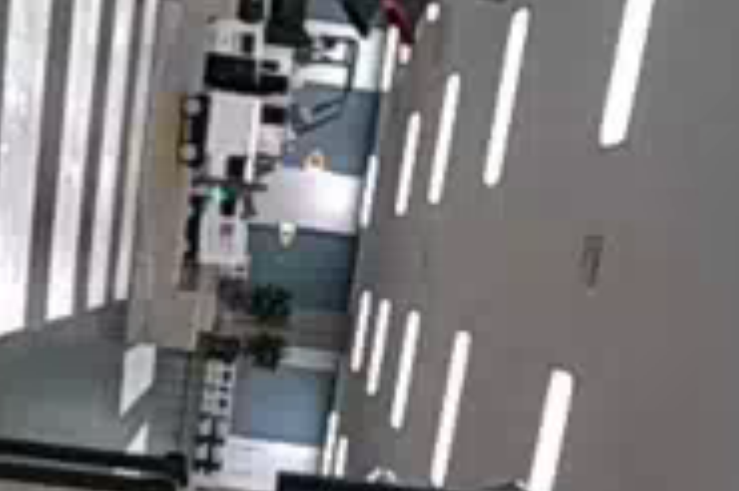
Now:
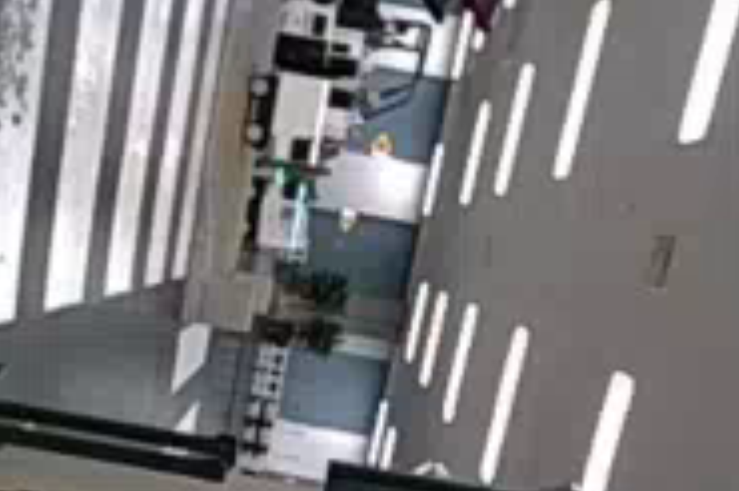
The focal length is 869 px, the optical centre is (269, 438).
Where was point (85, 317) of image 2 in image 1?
[28, 343]
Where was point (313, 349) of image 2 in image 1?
[260, 363]
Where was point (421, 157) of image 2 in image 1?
[356, 169]
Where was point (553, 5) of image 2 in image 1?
[474, 18]
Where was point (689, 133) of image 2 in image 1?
[609, 136]
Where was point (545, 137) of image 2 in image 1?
[473, 146]
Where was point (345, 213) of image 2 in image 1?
[283, 227]
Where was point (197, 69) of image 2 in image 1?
[128, 92]
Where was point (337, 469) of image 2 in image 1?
[286, 479]
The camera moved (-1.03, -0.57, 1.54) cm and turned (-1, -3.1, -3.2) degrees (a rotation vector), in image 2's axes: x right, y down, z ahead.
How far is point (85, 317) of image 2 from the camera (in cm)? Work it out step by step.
Same point in image 1: (28, 343)
Lens distortion: small
Corrected for the turn = (28, 343) rotated by (1, 3.1, 3.2) degrees = (83, 317)
Disparity in x = 83 - 85 = -2 px, too small to triangulate
Depth: about 404.1 cm
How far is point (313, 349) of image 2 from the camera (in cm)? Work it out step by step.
Same point in image 1: (260, 363)
Lens distortion: small
Corrected for the turn = (260, 363) rotated by (1, 3.1, 3.2) degrees = (312, 349)
Disparity in x = 312 - 313 = -1 px, too small to triangulate
Depth: about 896.3 cm
